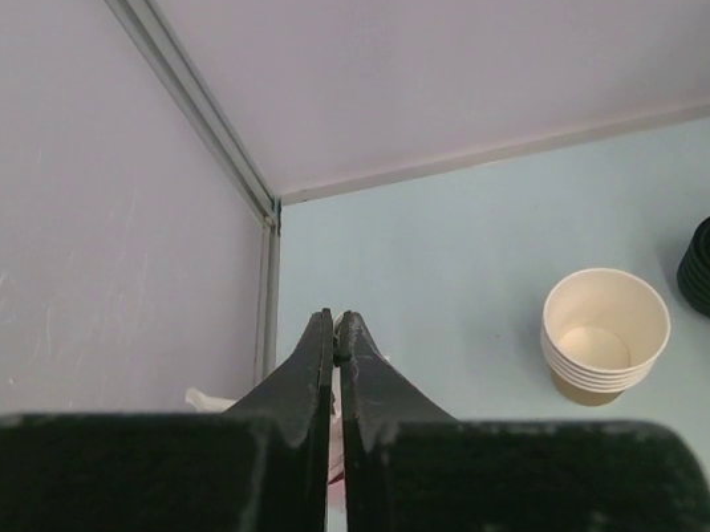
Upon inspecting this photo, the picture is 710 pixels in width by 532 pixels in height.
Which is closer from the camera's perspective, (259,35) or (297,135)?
(259,35)

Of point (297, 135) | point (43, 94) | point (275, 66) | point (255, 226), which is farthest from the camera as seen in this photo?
point (255, 226)

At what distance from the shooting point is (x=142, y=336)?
44.5 centimetres

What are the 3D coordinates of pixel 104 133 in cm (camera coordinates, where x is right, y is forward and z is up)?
(-21.5, 43.6, 11.4)

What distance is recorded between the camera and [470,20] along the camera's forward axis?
0.54 metres

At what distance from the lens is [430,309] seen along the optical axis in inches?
23.43

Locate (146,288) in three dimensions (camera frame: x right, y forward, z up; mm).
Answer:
(-188, 462, -20)

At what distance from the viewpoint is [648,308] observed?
0.41 meters

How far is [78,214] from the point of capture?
391mm

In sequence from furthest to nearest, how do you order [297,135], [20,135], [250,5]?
[297,135]
[250,5]
[20,135]

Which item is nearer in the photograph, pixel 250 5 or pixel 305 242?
pixel 250 5

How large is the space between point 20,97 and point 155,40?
0.20m

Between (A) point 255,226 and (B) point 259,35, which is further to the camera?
(A) point 255,226

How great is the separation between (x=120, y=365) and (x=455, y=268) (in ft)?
1.24

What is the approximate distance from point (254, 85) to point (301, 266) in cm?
22.9

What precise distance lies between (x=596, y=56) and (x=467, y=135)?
17.0cm

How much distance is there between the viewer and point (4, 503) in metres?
0.03

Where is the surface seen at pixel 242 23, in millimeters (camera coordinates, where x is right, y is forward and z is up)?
(-117, 532, 252)

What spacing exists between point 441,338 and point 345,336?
46.8 cm

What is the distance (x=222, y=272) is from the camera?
2.015 feet

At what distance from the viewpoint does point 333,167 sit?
28.20 inches

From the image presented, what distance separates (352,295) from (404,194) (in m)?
0.16

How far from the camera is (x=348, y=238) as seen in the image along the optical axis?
26.71 inches
